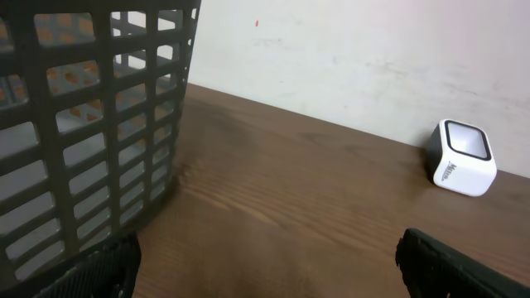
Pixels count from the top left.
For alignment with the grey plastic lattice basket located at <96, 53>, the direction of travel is left.
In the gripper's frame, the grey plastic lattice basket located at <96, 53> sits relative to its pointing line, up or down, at 2.2 inches up.
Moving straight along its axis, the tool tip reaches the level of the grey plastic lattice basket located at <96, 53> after 2.9 inches.
